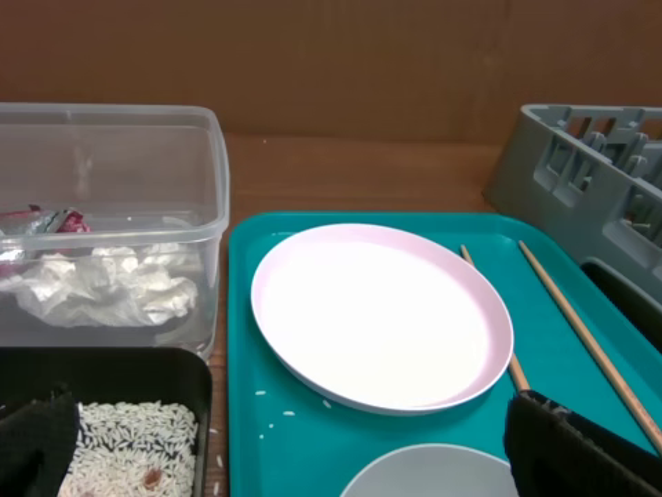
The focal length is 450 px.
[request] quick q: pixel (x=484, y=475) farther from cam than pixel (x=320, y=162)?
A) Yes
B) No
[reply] B)
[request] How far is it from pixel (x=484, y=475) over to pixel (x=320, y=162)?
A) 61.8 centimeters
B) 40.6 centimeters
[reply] B)
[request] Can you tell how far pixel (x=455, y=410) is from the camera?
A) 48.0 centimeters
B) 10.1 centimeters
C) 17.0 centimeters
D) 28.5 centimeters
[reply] D)
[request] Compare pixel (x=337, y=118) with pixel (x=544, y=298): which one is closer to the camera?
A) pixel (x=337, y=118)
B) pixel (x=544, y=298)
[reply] B)
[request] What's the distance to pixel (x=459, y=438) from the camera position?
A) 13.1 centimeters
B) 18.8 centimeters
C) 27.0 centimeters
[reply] C)
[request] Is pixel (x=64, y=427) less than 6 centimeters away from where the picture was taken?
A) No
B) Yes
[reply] A)
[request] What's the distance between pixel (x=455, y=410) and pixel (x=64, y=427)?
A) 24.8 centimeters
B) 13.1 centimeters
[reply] A)
